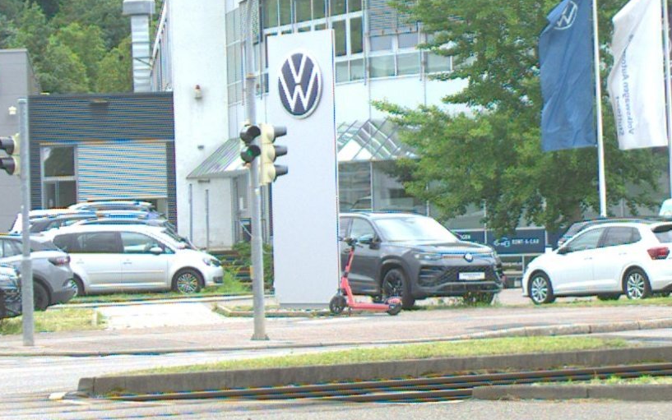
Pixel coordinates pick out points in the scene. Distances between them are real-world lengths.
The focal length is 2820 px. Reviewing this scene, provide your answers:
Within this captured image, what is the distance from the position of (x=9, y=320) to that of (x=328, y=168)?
6.66 meters

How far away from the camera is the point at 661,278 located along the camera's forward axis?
160ft

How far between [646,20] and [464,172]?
23.4ft

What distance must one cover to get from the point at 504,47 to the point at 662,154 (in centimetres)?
497

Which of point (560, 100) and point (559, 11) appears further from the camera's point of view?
point (559, 11)

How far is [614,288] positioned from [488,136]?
1886cm

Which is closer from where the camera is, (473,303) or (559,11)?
(473,303)

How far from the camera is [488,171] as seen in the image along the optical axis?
6898cm

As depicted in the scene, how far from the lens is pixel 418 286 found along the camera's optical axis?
46822 millimetres

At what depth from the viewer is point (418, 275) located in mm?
46755

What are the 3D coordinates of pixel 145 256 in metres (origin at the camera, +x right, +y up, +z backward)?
(-4.22, -1.01, -62.47)

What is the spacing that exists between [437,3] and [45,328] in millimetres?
31586

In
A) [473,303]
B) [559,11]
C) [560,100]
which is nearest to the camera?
[473,303]

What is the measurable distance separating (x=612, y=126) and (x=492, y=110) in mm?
14942

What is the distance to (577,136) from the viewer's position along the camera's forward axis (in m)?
65.2

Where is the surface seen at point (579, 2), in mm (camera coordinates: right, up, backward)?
(5727, 4838, -66654)

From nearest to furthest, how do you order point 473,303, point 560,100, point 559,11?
point 473,303 → point 560,100 → point 559,11

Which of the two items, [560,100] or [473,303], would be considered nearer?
[473,303]

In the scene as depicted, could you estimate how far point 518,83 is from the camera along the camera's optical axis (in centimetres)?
7014

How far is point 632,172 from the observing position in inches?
2689

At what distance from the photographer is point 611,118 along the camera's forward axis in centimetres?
6542

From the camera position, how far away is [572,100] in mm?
65258

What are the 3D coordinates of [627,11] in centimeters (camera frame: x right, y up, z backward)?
(690, 468, -6727)
